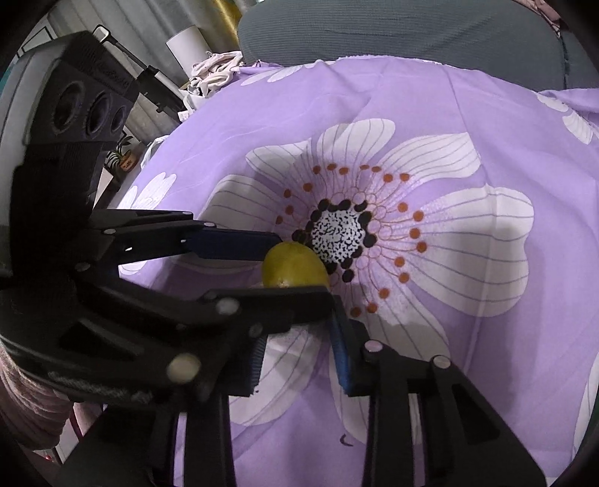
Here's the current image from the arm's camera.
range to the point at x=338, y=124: 0.180 meters
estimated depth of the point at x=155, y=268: 0.174 meters
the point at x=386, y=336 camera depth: 0.109 meters
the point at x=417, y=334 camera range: 0.103 meters
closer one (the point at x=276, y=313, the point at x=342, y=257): the point at x=276, y=313
